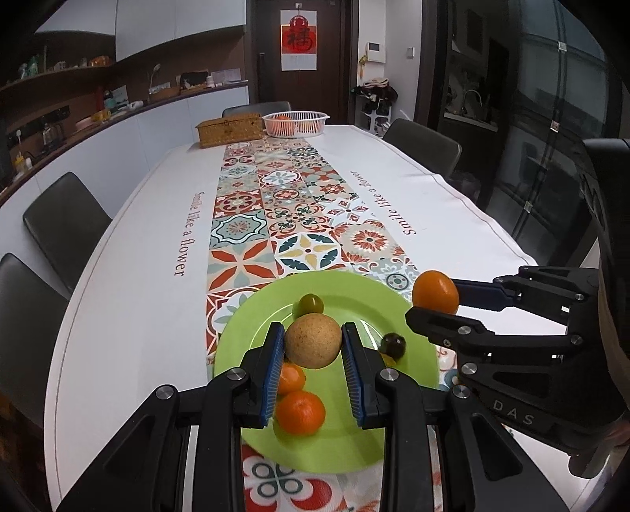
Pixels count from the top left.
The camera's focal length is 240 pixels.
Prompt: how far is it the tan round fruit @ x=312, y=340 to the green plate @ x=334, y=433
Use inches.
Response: 5.2

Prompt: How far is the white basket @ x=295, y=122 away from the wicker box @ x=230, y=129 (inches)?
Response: 9.9

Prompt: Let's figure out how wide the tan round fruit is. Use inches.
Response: 1.0

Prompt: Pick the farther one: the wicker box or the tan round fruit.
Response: wicker box

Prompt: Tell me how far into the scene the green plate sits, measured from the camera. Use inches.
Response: 6.8

